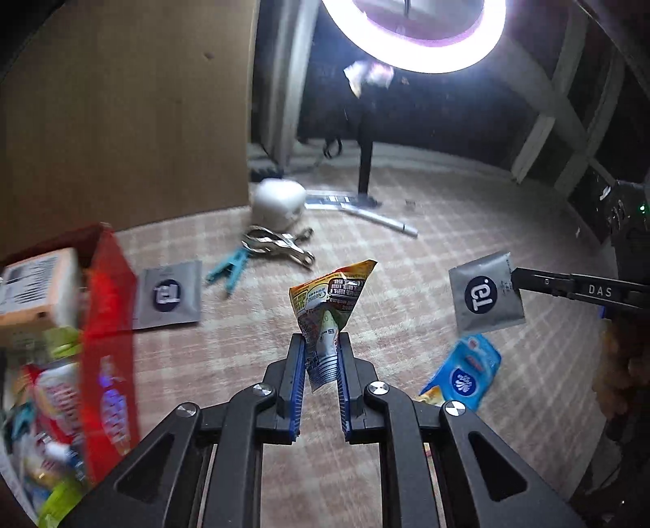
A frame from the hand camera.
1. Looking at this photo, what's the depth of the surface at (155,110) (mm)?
Approximately 189mm.
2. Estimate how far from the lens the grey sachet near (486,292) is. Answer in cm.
19.2cm from the camera.
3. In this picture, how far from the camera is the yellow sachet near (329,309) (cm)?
11.7cm from the camera.
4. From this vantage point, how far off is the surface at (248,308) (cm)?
That's 23.4cm.
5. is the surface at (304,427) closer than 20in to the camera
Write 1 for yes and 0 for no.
1
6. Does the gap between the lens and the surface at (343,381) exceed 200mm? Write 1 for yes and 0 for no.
0
